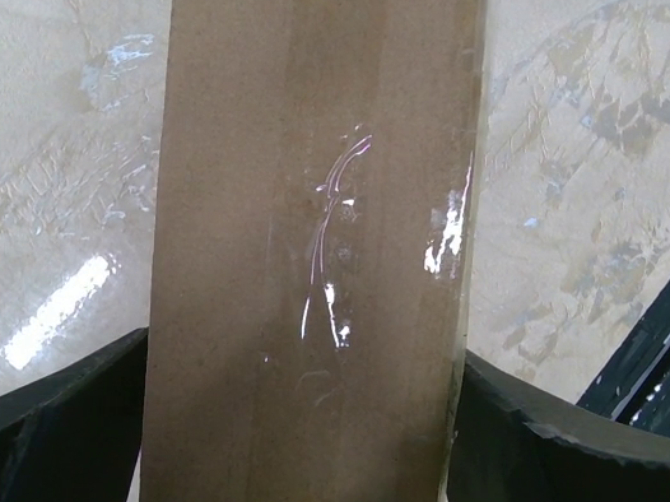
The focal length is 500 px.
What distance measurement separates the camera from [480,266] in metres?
0.310

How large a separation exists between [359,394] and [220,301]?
3.2 centimetres

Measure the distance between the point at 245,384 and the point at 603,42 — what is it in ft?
1.117

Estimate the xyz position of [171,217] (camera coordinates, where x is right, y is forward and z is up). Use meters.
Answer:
(-0.030, 0.090, 0.006)

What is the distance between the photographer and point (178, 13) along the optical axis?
0.294ft

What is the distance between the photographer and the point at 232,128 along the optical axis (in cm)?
9.1

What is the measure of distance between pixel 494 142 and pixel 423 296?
239 mm

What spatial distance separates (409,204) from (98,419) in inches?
3.12

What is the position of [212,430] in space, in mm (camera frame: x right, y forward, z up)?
(-23, 93, -34)

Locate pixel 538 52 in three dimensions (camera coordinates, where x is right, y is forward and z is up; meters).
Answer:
(0.126, 0.314, 0.123)

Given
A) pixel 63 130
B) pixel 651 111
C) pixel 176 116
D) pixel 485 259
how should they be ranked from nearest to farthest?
pixel 176 116 < pixel 63 130 < pixel 485 259 < pixel 651 111

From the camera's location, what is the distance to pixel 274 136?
9.2 cm

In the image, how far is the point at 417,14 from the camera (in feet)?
0.314

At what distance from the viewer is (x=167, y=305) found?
0.091 metres

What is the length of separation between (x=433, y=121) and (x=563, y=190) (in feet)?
0.855

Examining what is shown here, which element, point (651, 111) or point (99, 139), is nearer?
point (99, 139)

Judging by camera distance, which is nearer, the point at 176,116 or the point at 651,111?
the point at 176,116

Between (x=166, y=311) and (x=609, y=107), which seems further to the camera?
(x=609, y=107)

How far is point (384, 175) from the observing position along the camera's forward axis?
0.313 ft

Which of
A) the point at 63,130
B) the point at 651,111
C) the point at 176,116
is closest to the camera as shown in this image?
the point at 176,116

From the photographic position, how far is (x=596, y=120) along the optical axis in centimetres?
32.7

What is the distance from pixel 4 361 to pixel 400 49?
25.2 cm

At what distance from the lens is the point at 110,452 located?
10.9cm
